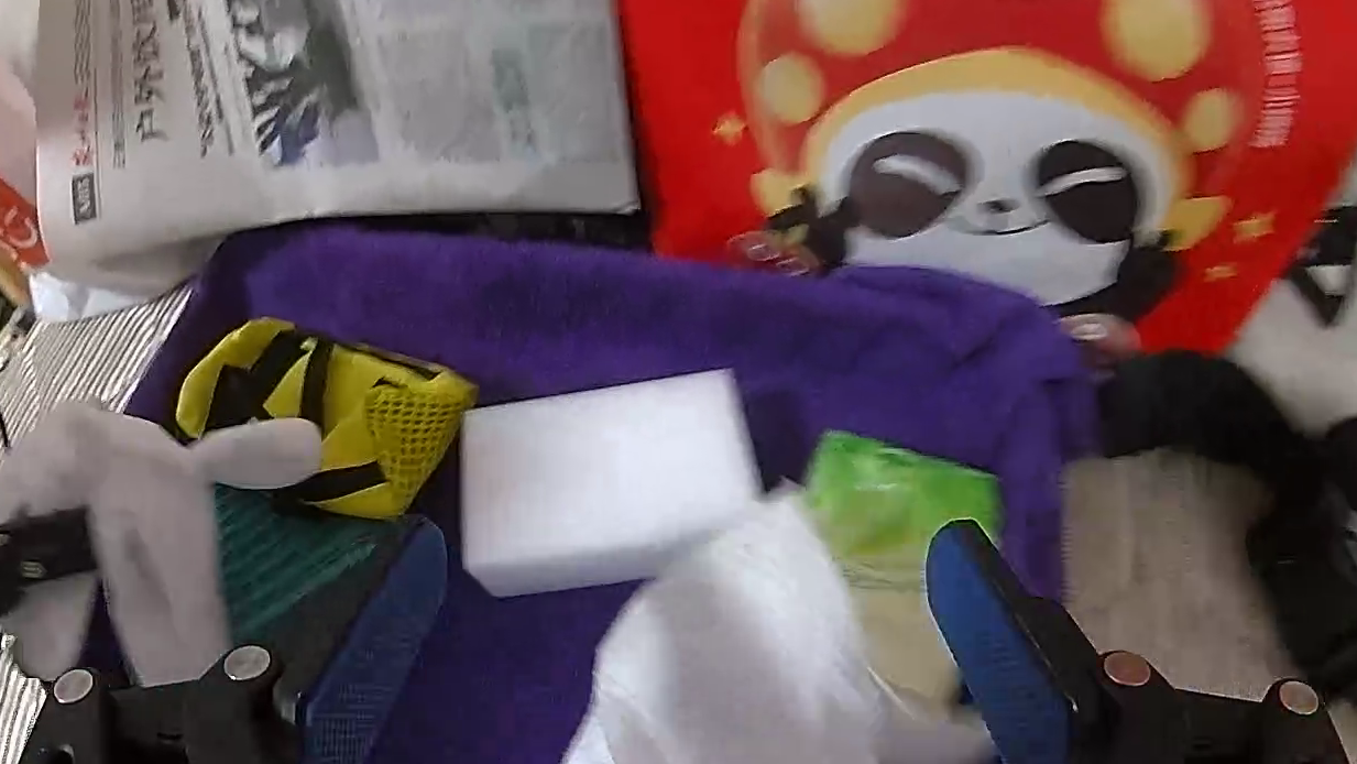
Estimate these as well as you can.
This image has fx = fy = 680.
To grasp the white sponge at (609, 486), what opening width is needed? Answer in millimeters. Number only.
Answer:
54
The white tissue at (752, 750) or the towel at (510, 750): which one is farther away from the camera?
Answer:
towel
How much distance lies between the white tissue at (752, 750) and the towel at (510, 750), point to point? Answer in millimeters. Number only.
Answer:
86
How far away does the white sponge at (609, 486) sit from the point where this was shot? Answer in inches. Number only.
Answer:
6.9
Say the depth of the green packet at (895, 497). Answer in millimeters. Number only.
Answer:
172
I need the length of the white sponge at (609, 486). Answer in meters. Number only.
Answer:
0.081
